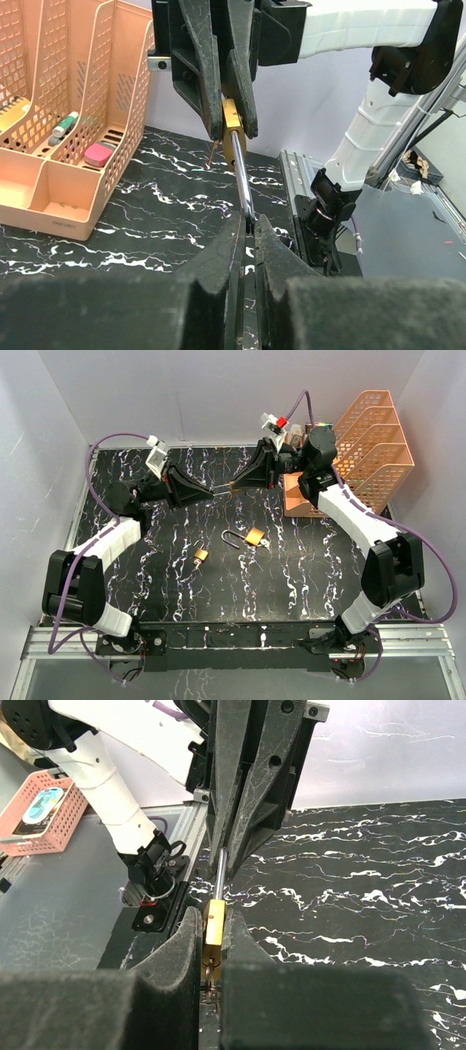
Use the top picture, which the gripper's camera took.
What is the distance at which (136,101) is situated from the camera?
1.964 ft

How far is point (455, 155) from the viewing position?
2615 mm

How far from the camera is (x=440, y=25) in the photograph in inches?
14.42

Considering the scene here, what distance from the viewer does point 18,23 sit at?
0.60 meters

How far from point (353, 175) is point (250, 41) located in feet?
1.30

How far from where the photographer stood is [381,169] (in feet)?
2.92

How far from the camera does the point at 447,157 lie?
2.70 meters

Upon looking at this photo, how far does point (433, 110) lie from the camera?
2.495ft

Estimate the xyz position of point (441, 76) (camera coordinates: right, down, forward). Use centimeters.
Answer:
(28.8, -13.5, 41.4)

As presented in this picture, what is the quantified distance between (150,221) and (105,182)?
0.330ft

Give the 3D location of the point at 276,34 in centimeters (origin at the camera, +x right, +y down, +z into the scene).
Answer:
(4.0, -13.0, 29.0)

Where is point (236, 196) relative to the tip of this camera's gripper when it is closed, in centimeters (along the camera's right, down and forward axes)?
(0.1, 2.7, 53.1)

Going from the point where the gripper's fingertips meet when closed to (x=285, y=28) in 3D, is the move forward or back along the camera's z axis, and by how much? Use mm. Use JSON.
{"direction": "forward", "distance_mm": 141}

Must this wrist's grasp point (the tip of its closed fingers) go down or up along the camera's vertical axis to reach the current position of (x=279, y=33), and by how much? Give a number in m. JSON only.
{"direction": "up", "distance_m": 0.151}

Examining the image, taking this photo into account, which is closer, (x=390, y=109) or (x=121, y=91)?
(x=390, y=109)

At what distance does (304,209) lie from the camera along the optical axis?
695mm

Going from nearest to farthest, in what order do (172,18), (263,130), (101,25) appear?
(172,18)
(101,25)
(263,130)

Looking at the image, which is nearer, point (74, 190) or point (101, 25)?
point (74, 190)

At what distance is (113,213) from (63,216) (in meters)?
0.07

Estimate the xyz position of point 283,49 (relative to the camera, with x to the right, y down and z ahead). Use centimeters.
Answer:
(5.0, -12.3, 30.8)

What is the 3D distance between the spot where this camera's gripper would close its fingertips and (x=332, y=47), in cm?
27.1

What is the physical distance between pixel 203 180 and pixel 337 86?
16.18 inches

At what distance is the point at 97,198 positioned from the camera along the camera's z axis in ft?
1.65

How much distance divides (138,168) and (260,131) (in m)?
0.34

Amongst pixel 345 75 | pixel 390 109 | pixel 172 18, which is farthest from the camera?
pixel 345 75

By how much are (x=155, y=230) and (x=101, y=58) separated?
331 mm
